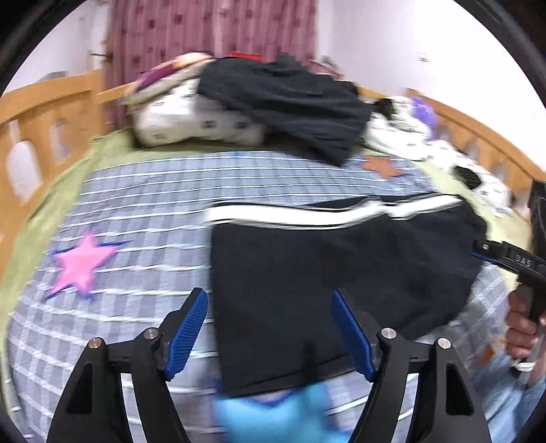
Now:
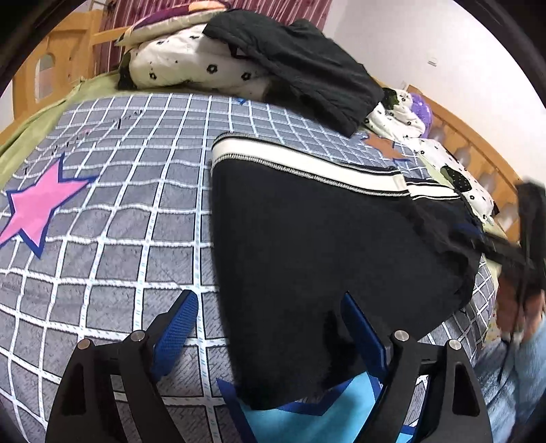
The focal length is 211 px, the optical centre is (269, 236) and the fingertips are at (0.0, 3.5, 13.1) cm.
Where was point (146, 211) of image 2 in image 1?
[160, 270]
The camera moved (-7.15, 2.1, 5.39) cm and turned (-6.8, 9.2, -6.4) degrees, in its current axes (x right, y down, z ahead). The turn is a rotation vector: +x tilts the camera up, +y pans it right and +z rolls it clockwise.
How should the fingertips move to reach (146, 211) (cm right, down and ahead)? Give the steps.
Same point in image 1: (160, 270)
Lens distortion: too large to triangulate
Depth by eye ≈ 16.6 cm
Right of the camera ≈ -11.1 cm
Down from the camera ≈ -2.2 cm
From the fingertips = (right, down, depth) − fingertips = (-11.1, -2.2, 16.6) − (0.0, 3.5, 13.1) = (-11.1, -5.7, 3.5) cm
Is that point where the fingertips would close? no
